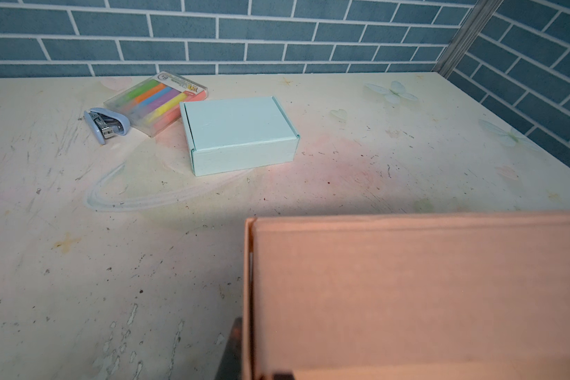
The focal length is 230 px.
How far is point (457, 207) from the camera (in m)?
0.34
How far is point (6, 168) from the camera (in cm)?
29.8
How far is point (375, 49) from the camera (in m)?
0.60
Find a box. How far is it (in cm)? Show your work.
Pixel: (242, 134)
Edges: (187, 139), (291, 124)
Size in pixels = sqrt((291 - 187)^2 + (139 - 124)^2) = 105 px
True size: about 15.2 cm
Distance from the camera = focal length * true size / size in pixels = 230 * 15.2 / 105 = 33.3 cm
